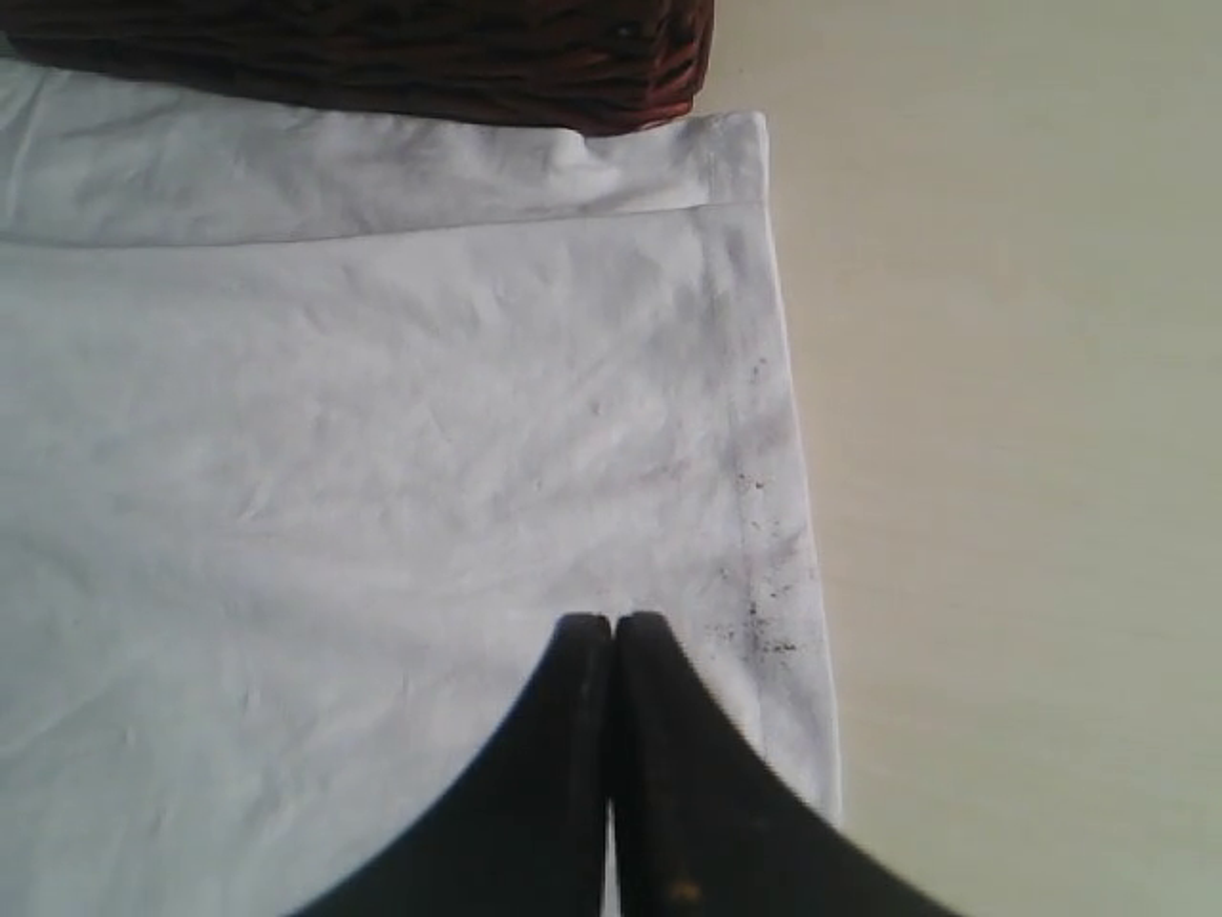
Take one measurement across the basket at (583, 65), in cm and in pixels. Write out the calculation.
True span ≈ 24.0 cm
Opposite edges: (73, 67), (705, 67)
Span in pixels = 705 − 73 = 632 px
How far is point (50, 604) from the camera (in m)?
0.278
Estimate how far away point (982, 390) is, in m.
0.283
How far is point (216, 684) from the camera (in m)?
0.265
